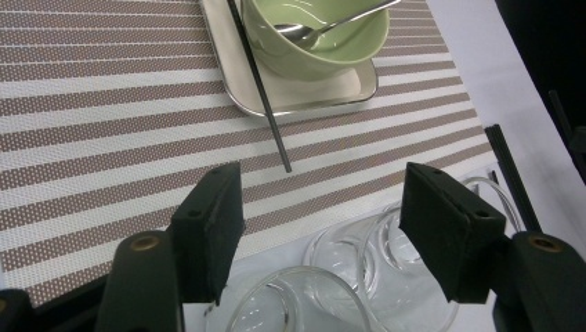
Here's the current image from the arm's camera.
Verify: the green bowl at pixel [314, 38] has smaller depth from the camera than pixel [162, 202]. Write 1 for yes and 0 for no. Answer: 0
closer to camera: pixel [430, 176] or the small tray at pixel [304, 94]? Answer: Pixel [430, 176].
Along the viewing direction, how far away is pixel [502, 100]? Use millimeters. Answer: Looks like 409 mm.
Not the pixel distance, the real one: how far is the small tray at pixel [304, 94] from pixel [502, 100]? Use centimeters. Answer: About 31.3 cm apart.
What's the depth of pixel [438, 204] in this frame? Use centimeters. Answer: Looks like 8.2 cm.
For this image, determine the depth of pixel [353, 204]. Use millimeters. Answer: Roughly 263 mm.
